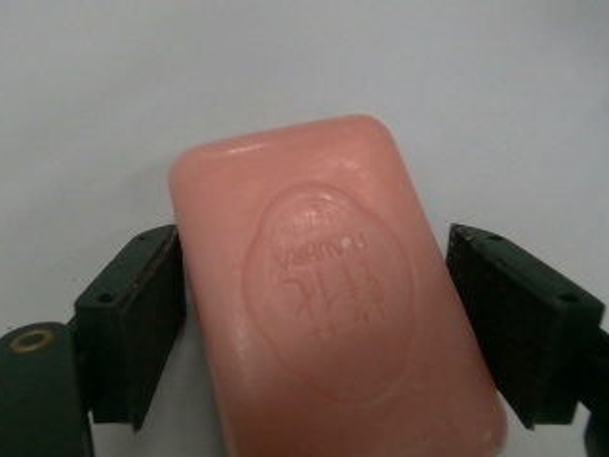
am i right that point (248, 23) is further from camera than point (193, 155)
yes

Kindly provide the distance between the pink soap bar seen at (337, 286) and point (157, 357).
That's roughly 0.037 meters.

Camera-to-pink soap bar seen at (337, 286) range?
It's roughly 0.081 meters from the lens.

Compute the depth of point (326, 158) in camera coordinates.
Close to 0.091 meters.

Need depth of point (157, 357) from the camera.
0.075 meters.

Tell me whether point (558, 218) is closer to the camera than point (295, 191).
no

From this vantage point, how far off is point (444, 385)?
0.079 meters or so.

